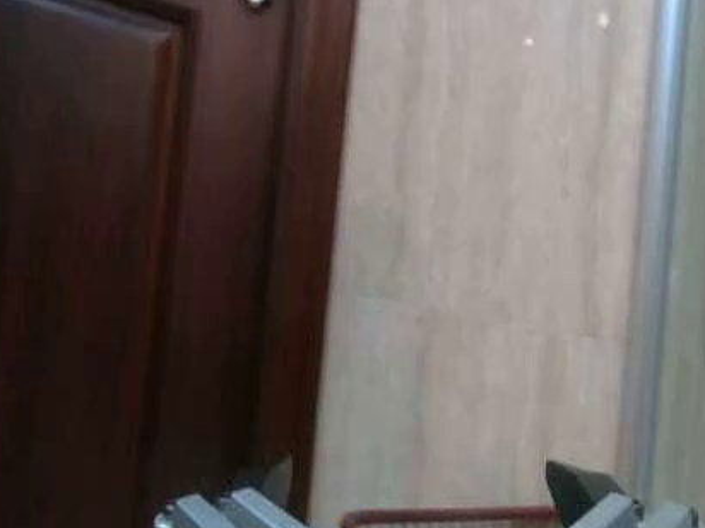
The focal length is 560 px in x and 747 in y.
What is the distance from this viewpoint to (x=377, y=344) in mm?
738

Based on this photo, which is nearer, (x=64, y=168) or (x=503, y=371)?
(x=64, y=168)

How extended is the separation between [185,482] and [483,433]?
413 millimetres

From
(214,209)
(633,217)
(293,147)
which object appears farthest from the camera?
(633,217)

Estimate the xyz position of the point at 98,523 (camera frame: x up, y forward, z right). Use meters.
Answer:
(-0.252, 0.734, -0.325)

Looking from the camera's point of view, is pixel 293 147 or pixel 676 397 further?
pixel 676 397

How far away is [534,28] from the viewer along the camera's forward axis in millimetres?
825

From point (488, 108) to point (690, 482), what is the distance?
58.2 centimetres

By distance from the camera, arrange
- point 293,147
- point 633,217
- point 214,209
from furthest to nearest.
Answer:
point 633,217 → point 214,209 → point 293,147

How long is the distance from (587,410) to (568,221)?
0.221m

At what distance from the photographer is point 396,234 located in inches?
29.52

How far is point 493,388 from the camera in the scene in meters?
0.785

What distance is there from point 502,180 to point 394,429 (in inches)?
12.21

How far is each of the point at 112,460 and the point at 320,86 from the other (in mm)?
450

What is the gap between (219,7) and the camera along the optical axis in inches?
31.00

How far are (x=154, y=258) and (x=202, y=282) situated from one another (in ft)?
0.212

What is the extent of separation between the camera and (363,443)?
728 mm

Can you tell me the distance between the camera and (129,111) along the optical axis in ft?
2.469

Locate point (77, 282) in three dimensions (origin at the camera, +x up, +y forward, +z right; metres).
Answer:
(-0.019, 0.732, -0.344)

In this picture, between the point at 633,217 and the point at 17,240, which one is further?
the point at 633,217

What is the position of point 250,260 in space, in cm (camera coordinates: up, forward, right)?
(0.3, 79.0, -13.8)

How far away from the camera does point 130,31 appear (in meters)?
0.756

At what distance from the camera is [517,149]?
0.810 m
